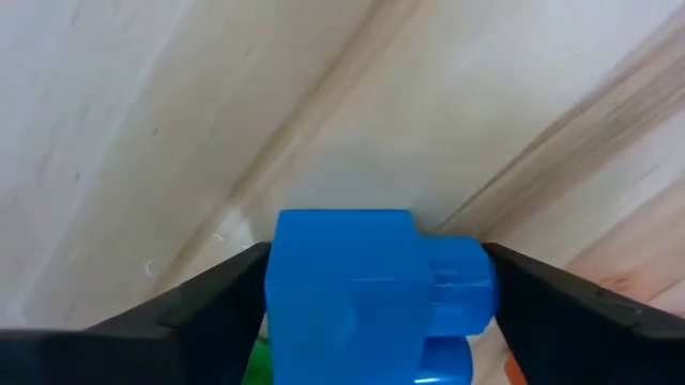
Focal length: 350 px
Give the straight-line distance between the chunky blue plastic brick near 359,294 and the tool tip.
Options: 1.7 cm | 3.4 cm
3.4 cm
